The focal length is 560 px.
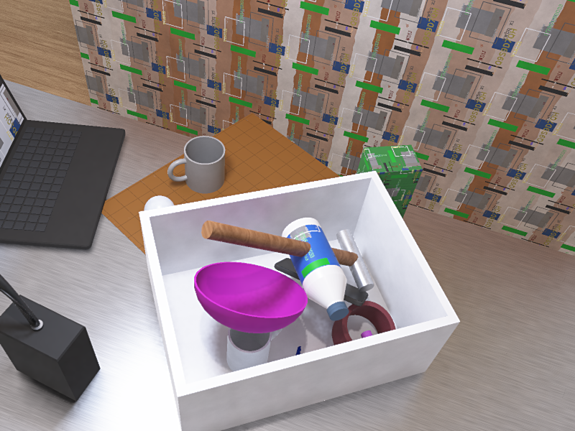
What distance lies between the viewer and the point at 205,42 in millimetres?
1442

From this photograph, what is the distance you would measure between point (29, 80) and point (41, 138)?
5.045ft

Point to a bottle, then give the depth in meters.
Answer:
(318, 268), 0.843 meters

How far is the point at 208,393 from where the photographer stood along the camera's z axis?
2.330ft

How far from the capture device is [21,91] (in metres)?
1.255

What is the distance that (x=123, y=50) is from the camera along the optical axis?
1.548m

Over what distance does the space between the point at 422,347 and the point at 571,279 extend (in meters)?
0.431

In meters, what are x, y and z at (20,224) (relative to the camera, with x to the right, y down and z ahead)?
(-0.480, 0.016, 1.014)

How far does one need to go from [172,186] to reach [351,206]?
0.364 meters

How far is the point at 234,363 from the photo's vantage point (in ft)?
2.835

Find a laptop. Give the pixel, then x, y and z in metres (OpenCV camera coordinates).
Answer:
(52, 177), at (-0.454, -0.073, 1.091)

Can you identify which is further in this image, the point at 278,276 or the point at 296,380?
the point at 278,276

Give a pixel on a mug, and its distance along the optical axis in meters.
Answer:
(200,172), 1.075 meters

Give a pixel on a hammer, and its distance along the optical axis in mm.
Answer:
(292, 247), 838 mm

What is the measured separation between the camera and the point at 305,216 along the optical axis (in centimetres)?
98.7

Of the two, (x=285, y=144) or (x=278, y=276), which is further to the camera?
(x=285, y=144)

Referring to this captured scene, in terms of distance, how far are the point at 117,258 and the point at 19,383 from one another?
255 mm

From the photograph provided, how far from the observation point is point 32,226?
3.327 ft

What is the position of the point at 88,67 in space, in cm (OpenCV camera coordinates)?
(-57.6, -43.1, 163.7)

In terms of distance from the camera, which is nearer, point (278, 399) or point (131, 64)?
point (278, 399)

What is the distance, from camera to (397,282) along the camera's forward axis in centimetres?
94.0
